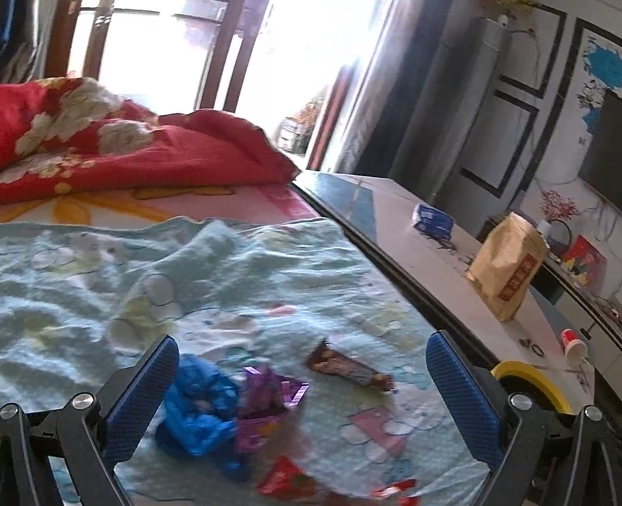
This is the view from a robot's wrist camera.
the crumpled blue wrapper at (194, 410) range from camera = 15.8 cm
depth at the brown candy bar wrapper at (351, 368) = 23.8 cm
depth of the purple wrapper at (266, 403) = 17.2 cm
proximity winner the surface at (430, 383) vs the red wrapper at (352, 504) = the red wrapper at (352, 504)
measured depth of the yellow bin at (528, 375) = 42.0 cm
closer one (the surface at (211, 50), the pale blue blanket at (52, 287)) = the pale blue blanket at (52, 287)
